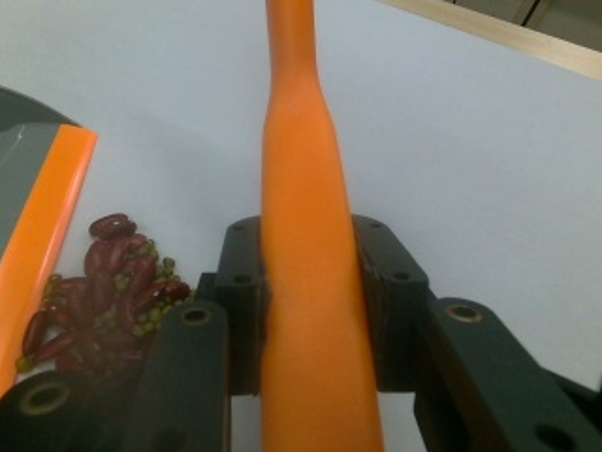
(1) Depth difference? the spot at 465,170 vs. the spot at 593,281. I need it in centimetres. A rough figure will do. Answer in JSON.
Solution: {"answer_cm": 3}
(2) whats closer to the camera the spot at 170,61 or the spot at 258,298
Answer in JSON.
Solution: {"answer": "spot at 258,298"}
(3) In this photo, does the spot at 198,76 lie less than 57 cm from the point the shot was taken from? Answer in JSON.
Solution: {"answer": true}
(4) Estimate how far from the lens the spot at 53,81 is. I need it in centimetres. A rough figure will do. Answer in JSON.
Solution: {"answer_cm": 22}
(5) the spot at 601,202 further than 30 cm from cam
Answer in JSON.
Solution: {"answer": false}
